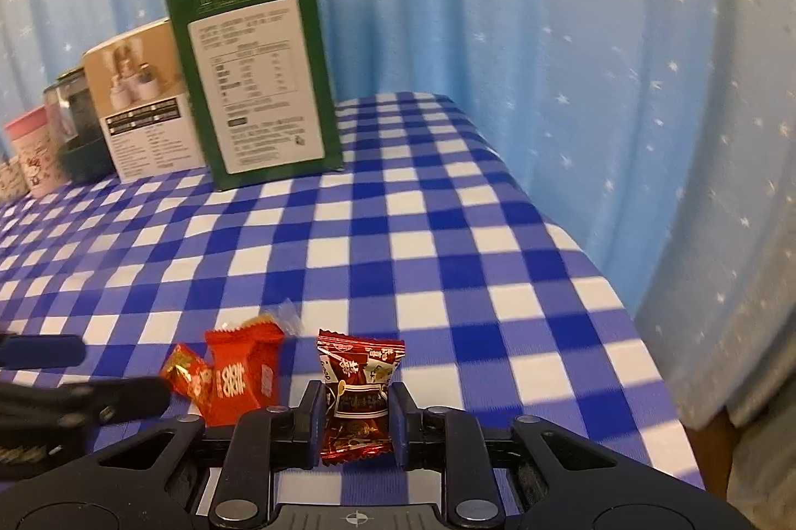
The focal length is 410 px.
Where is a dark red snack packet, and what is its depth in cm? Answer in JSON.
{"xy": [360, 359], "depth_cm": 14.2}
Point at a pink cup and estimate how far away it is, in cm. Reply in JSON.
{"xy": [30, 149], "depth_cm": 46.2}
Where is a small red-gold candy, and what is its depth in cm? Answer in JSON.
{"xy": [187, 372], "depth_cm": 18.9}
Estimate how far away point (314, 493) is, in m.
0.16
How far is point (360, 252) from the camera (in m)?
0.28
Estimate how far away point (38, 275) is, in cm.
32.0
